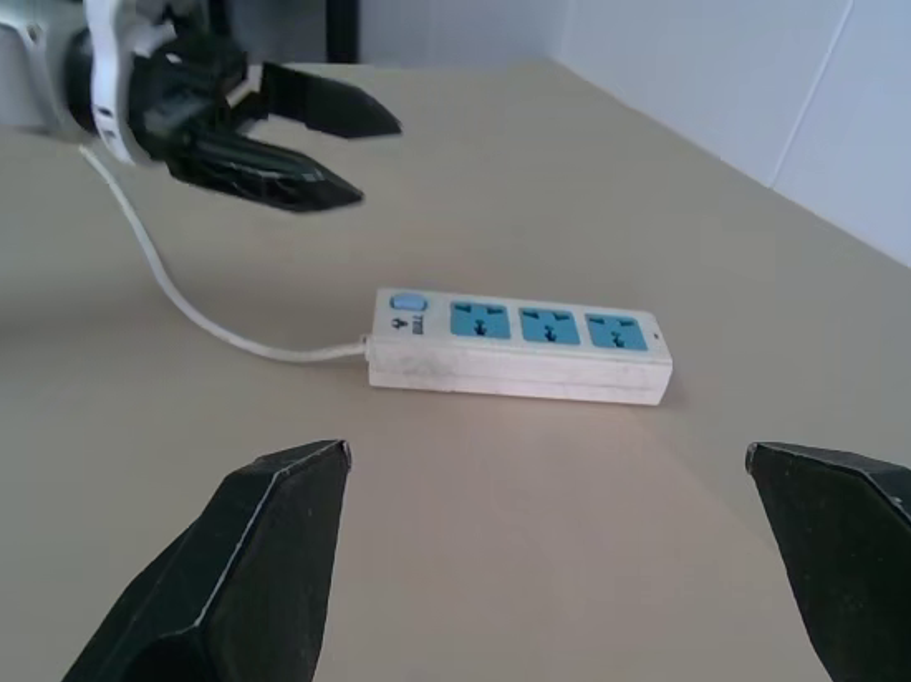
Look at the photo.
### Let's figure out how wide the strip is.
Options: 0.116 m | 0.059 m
0.059 m

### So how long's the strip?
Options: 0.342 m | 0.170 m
0.170 m

